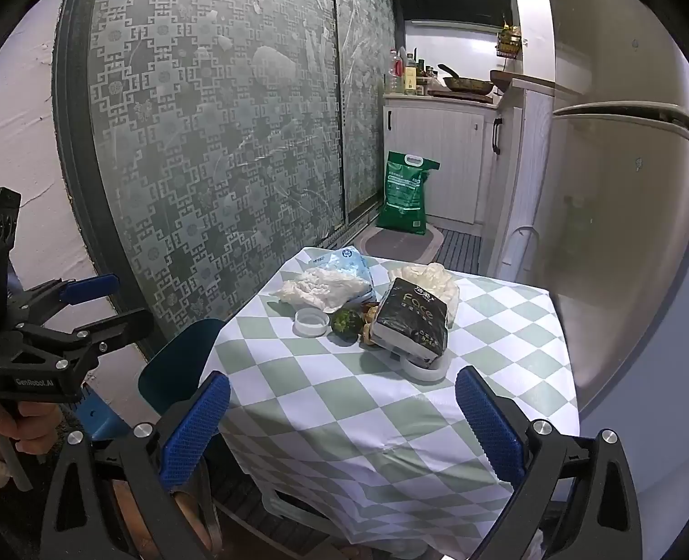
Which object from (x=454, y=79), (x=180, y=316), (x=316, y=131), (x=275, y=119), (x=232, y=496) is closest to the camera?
(x=232, y=496)

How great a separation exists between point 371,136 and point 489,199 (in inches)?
27.47

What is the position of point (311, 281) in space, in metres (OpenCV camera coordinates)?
(-0.032, 0.001, 0.272)

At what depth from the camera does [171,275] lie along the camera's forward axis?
0.523 m

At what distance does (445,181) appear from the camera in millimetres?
1336

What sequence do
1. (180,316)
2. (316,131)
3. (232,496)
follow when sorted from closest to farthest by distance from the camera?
(232,496) → (180,316) → (316,131)

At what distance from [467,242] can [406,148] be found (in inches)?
23.22

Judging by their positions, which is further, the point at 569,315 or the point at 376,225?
the point at 376,225

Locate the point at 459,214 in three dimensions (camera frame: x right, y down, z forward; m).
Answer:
(0.623, -0.362, 1.400)

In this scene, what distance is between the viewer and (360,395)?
7.04 inches

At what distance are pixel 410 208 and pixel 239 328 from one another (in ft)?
4.214

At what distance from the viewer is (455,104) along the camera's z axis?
109.0cm

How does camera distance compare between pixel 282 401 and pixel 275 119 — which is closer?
pixel 282 401

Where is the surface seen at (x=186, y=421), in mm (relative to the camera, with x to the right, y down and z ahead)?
(-50, 44, 69)

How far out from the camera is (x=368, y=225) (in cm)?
146.2

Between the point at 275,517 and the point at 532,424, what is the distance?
587 mm

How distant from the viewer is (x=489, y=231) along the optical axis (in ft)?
2.765

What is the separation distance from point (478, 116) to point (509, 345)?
130.5 cm

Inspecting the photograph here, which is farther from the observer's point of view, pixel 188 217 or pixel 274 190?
pixel 274 190

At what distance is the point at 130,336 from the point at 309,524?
1.350 feet

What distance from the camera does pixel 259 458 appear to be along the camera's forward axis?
21.8 cm

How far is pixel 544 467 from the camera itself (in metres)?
0.044

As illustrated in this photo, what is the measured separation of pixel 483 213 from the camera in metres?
1.326
